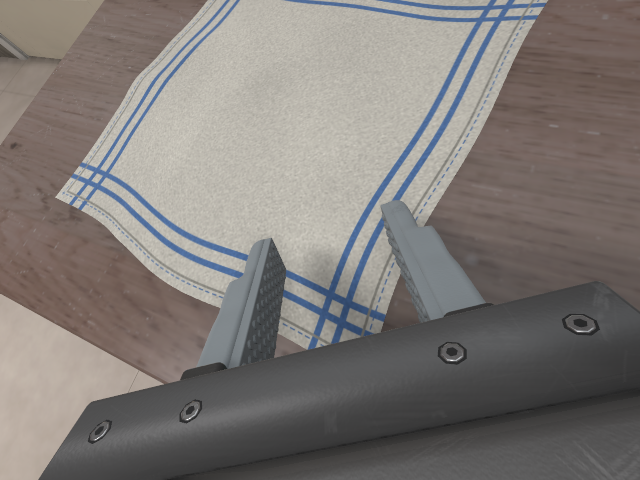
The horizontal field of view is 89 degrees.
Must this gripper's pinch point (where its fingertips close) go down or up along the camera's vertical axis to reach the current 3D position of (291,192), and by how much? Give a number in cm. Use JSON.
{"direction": "up", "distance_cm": 2.9}

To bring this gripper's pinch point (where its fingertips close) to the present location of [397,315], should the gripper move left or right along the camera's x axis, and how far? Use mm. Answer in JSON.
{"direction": "right", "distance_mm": 34}

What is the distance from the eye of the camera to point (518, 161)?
175mm

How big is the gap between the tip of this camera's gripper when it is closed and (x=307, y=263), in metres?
0.036

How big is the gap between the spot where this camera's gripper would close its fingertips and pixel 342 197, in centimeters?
4.8

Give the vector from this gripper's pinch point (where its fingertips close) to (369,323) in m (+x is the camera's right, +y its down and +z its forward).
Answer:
(0.020, 0.043, 0.011)

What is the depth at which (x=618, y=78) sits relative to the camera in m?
0.178

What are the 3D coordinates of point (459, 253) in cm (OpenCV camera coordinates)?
(7.2, 0.7, 16.6)

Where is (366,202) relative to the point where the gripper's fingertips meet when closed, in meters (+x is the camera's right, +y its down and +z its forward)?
(0.022, -0.021, 0.035)

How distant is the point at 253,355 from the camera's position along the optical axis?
0.098m

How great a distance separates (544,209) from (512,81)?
8.4cm

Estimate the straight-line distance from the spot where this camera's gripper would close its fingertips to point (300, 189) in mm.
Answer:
61

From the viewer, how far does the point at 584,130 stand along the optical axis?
172mm

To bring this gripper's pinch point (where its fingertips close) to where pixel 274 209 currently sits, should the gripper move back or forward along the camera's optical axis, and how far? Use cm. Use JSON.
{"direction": "forward", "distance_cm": 4.9}

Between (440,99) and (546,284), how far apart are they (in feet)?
0.402

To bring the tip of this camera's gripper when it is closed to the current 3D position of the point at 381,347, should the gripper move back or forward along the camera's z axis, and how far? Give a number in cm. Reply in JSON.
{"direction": "back", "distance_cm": 9.1}

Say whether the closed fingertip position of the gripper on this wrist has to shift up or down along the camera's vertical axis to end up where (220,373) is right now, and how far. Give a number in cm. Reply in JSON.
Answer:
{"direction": "down", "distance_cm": 2.9}

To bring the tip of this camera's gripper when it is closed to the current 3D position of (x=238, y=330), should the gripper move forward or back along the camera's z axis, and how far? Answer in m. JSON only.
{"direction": "back", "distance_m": 0.052}

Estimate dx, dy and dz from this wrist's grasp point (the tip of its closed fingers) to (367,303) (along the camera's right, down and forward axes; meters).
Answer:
(0.019, 0.033, 0.015)

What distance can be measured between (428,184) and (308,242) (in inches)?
2.98
